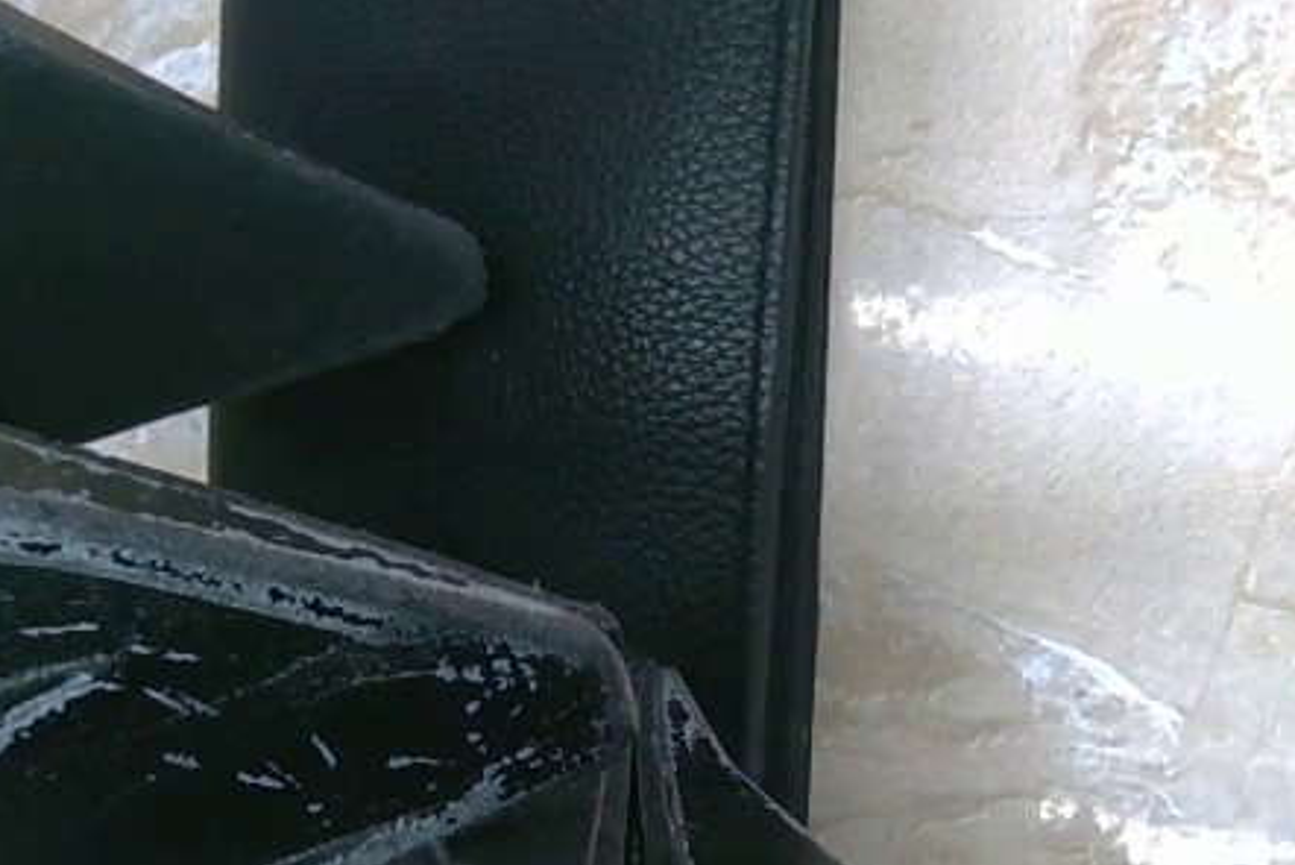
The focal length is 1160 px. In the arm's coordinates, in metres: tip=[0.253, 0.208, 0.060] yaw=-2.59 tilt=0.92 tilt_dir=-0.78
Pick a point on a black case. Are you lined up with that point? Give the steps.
Black case: at (561, 39)
Spot straight below the gripper: (636, 693)
Error right in the picture ~ -0.013 m
Error up in the picture ~ 0.089 m
Picture right, in the arm's axes = (cos(yaw), sin(yaw)) = (cos(-2.59), sin(-2.59)) = (-0.852, -0.524)
Picture up, in the arm's axes = (-sin(yaw), cos(yaw)) = (0.524, -0.852)
Move = error right * picture right + error up * picture up = -0.013 * (-0.852, -0.524) + 0.089 * (0.524, -0.852) = (0.058, -0.069) m
Target = tip + move = (0.253, 0.208) + (0.058, -0.069) = (0.311, 0.139) m
Length of the move = sqrt(0.058**2 + (-0.069)**2) = 0.090 m
Lined up (within 0.02 m)? 0.090 >= 0.02, so no
